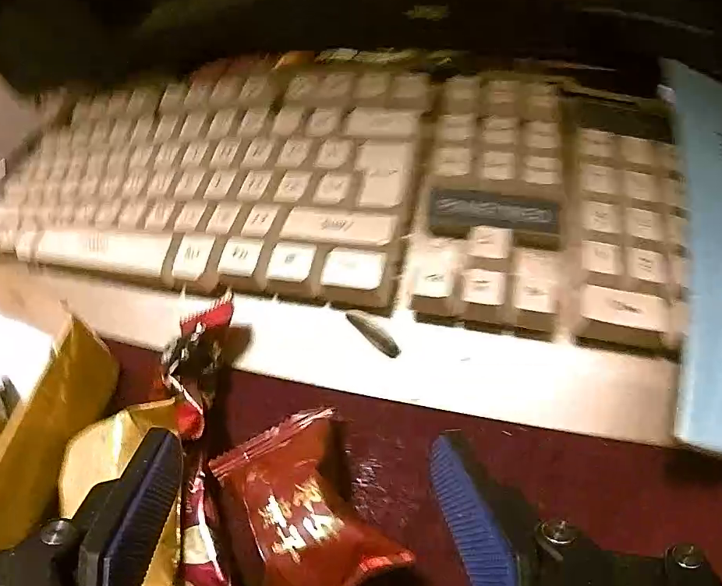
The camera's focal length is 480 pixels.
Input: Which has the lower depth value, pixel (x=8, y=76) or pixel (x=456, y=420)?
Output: Pixel (x=456, y=420) is closer.
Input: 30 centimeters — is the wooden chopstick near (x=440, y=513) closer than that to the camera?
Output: I can't spot any wooden chopstick.
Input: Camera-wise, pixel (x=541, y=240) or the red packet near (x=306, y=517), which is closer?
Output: That's the red packet near (x=306, y=517).
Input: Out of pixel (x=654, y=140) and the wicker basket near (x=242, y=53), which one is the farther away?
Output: I don't see any wicker basket in this image.
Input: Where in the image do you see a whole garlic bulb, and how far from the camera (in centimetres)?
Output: I'd need a view that shows the whole garlic bulb, and this one doesn't.
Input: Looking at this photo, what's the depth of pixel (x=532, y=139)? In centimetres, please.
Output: 18.8 centimeters from the camera.
